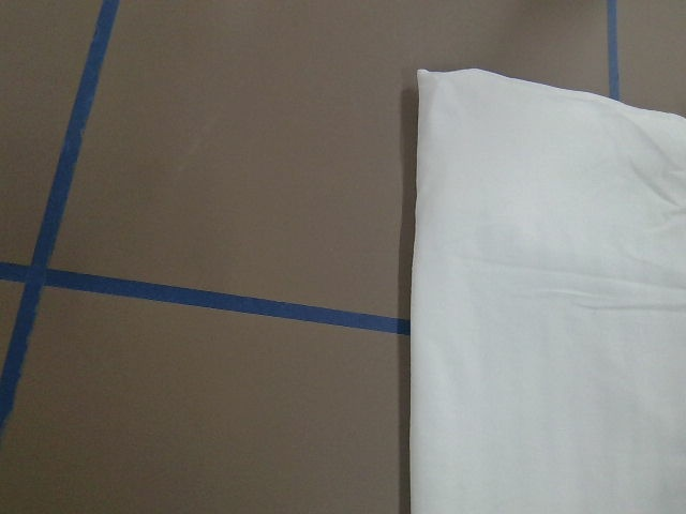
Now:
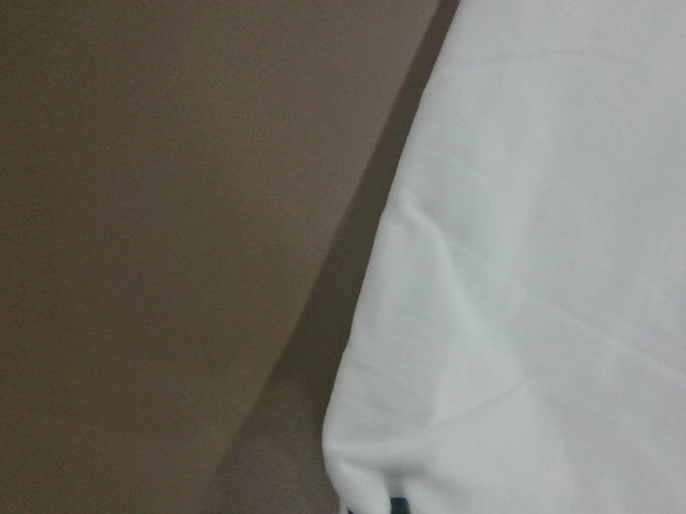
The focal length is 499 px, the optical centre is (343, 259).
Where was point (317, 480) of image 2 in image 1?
out of view
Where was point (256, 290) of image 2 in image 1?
out of view
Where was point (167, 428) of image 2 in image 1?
out of view
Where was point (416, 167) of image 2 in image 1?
out of view
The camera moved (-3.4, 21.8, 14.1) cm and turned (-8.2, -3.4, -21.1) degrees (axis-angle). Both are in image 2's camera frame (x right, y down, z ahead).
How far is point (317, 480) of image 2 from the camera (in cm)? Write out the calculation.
Match in image 1: out of view, so can't triangulate
Depth ≈ 17.1 cm
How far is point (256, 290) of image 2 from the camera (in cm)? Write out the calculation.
Match in image 1: out of view, so can't triangulate
Depth ≈ 16.6 cm
